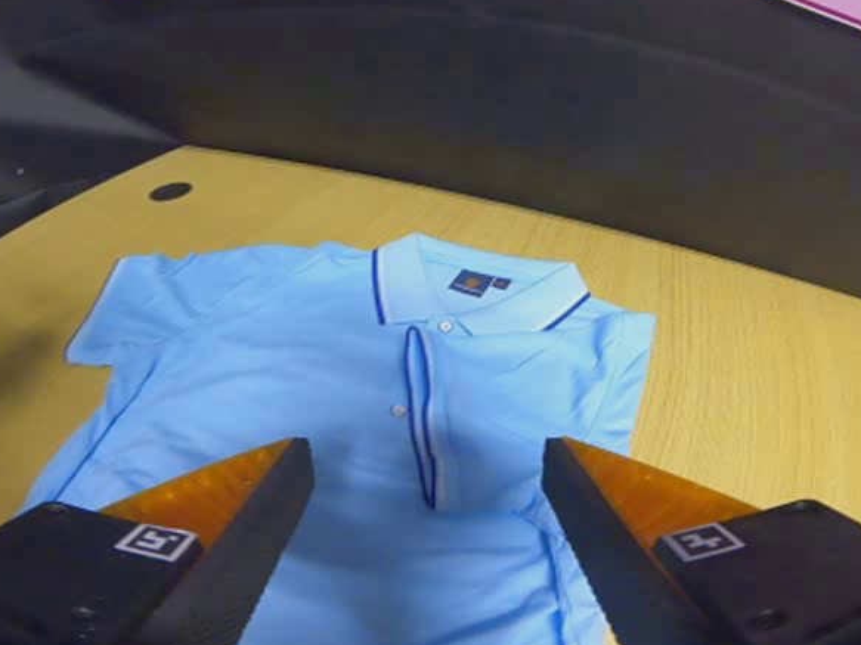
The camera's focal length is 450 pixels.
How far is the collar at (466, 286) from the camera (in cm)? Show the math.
Physical size ≈ 17.6 cm
Endpoints: (372, 274), (584, 301)
Size in the image = sqrt((584 - 372)^2 + (301 - 274)^2) = 214 px
Depth = focal length * physical size / size in the image = 450 * 17.6 / 214 = 37.0 cm
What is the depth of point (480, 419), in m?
0.26
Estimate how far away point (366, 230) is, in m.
0.43
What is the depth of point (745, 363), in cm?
31.7
